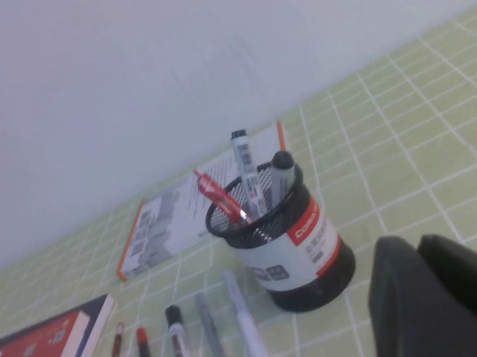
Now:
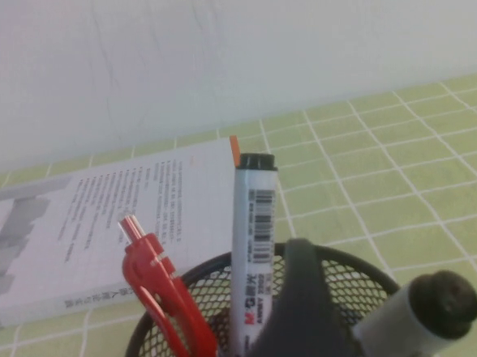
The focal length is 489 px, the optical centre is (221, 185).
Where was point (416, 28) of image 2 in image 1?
[387, 7]
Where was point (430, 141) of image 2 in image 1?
[402, 85]
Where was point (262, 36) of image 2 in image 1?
[282, 50]
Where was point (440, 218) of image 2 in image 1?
[394, 133]
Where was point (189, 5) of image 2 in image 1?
[229, 47]
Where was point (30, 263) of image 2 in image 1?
[177, 223]
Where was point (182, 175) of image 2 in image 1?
hidden
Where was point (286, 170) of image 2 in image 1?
[313, 132]
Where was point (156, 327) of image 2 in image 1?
[218, 206]
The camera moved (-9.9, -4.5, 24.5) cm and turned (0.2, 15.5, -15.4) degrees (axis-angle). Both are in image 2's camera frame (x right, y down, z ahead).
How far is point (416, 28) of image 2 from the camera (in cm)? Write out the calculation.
Match in image 1: (387, 7)
Lens distortion: small
With the camera's turn undone = (387, 7) rotated by (-0.2, -15.5, 15.4) degrees = (288, 50)
Parallax in x = 288 - 416 = -128 px
Pixels from centre = 288 - 221 = 67 px
Depth = (focal length × move right - pixels from centre × move ahead) / parallax = (489 × (-9.9) - 67 × 24.5) / (-128) = (-4841.1 - 1641.5) / (-128) = -6482.6 / (-128) = 50.6 cm
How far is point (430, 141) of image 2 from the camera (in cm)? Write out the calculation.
Match in image 1: (402, 85)
Lens distortion: small
With the camera's turn undone = (402, 85) rotated by (-0.2, -15.5, 15.4) degrees = (282, 124)
Parallax in x = 282 - 430 = -148 px
Pixels from centre = 282 - 221 = 61 px
Depth = (focal length × move right - pixels from centre × move ahead) / parallax = (489 × (-9.9) - 61 × 24.5) / (-148) = (-4841.1 - 1494.5) / (-148) = -6335.6 / (-148) = 42.8 cm
